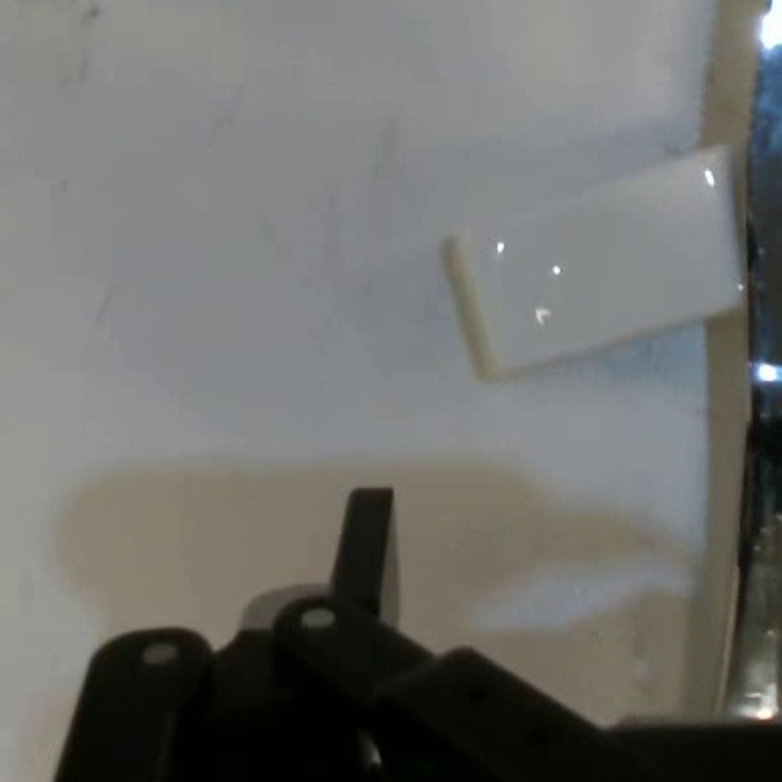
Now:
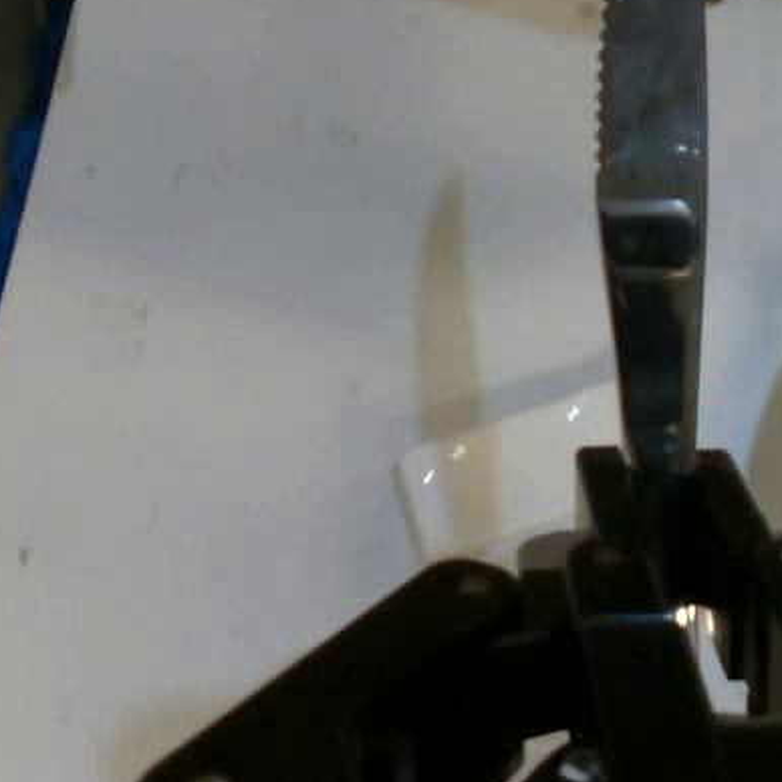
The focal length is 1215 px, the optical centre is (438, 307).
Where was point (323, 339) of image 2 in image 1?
[345, 65]
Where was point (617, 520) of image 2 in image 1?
on the gripper
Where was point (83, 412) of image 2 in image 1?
[6, 153]
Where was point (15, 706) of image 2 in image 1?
out of view
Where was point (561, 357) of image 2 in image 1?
[684, 101]
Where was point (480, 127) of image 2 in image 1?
out of view
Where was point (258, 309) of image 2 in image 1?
[254, 18]
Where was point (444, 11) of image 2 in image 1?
out of view
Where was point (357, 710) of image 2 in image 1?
on the gripper
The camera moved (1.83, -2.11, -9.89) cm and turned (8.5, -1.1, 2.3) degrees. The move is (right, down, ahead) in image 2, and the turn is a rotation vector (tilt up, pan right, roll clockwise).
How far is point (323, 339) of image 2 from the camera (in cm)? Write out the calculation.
In image 1: (345, 65)
Lens distortion: small
Corrected for the turn = (345, 65) rotated by (-8.5, 1.1, -2.3) degrees = (364, 252)
Shift in y = 252 − 339 = -87 px
Pixels from centre = 252 − 307 = -55 px
Depth = (focal length × move down − pixels from centre × move ahead) ÷ shift = (1215 × (-2.11) − (-55) × (-9.89)) ÷ (-87) = (-2563.65 − 543.95) ÷ (-87) = -3107.6 ÷ (-87) = 35.7 cm
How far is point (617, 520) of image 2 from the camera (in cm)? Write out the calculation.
In image 1: it moves with the camera, so can't triangulate
Estimated depth ≈ 15.4 cm
